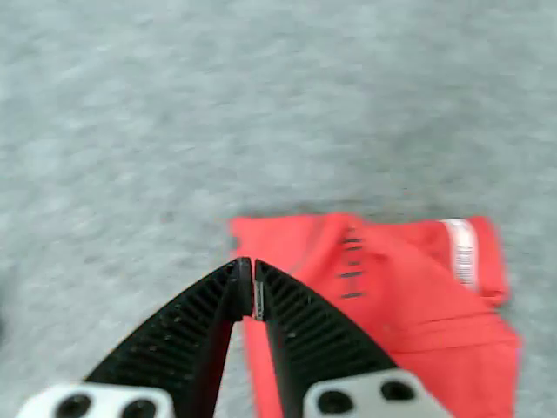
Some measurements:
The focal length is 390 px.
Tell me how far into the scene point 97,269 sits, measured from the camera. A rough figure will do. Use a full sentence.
Measured from the camera, point 97,269 is 24 centimeters away.
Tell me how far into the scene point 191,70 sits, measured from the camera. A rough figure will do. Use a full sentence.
Measured from the camera, point 191,70 is 24 centimeters away.
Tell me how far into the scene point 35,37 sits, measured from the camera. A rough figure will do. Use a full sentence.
Measured from the camera, point 35,37 is 23 centimeters away.
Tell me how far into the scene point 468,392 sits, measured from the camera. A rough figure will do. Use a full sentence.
Measured from the camera, point 468,392 is 22 centimeters away.
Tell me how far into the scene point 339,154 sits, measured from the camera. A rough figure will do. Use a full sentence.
Measured from the camera, point 339,154 is 25 centimeters away.
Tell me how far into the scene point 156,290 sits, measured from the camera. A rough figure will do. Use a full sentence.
Measured from the camera, point 156,290 is 25 centimeters away.
